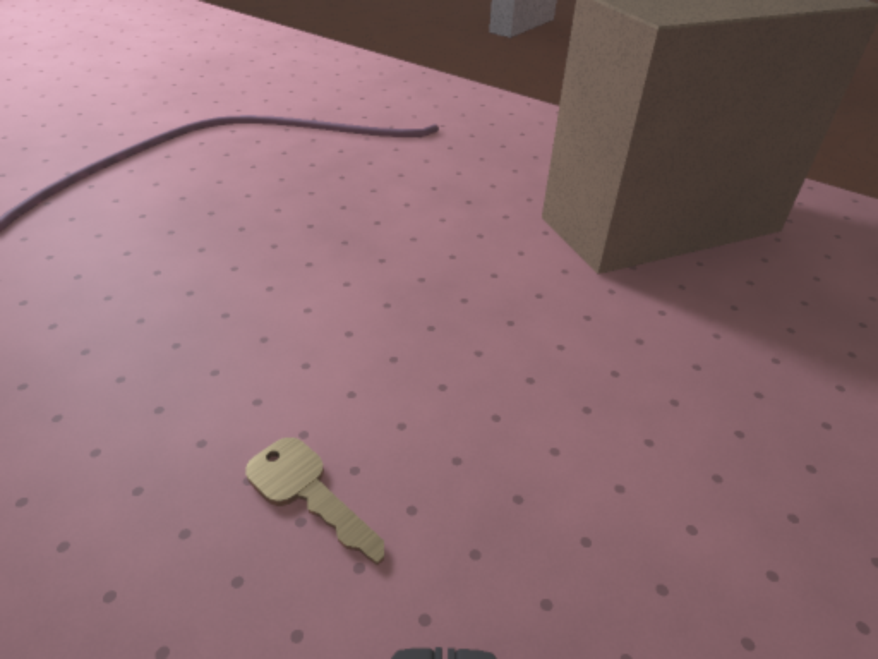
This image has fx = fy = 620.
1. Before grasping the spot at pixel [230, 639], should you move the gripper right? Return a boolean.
false
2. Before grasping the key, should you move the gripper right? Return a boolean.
false
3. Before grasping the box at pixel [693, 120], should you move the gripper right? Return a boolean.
true
